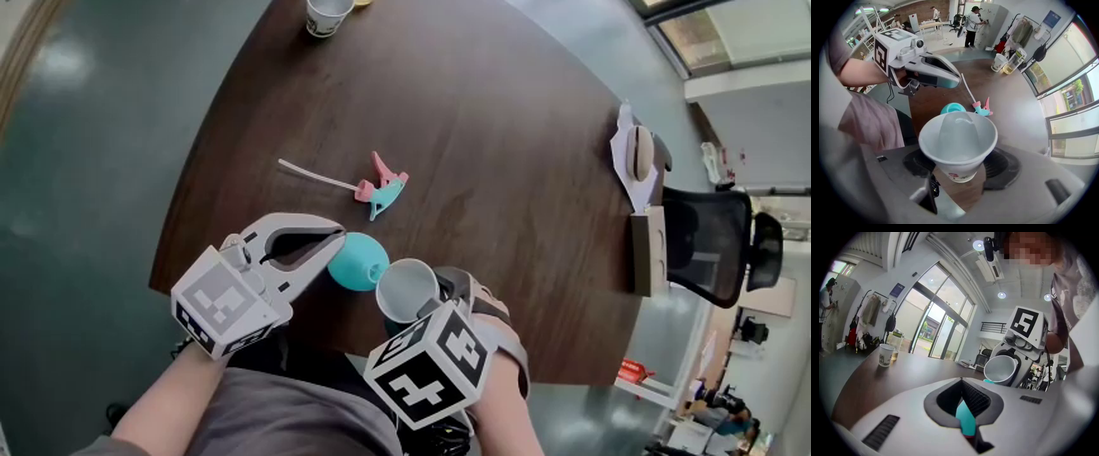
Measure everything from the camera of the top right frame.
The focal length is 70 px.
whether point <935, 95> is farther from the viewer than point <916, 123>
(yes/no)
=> Yes.
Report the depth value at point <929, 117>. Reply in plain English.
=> 0.233 metres, roughly.
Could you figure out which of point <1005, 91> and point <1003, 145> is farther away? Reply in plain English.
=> That would be point <1005, 91>.
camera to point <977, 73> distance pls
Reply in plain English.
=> Roughly 0.320 metres.
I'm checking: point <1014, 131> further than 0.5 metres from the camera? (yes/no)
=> No.
